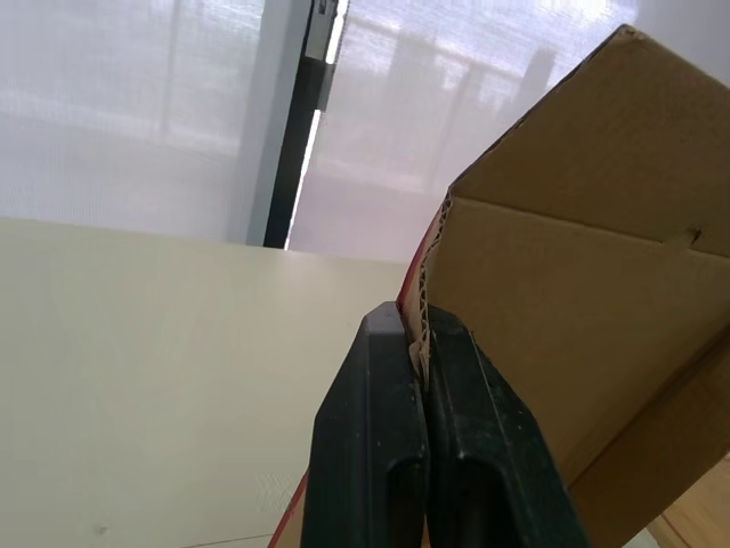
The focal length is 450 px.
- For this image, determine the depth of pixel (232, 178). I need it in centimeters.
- Roughly 73.8 centimeters.
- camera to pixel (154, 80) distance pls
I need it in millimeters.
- The depth is 633 millimeters.
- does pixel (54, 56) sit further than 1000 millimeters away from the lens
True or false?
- false
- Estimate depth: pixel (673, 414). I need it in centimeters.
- The depth is 22.6 centimeters.
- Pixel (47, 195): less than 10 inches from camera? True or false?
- false
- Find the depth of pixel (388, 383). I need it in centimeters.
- Roughly 6.6 centimeters from the viewpoint.
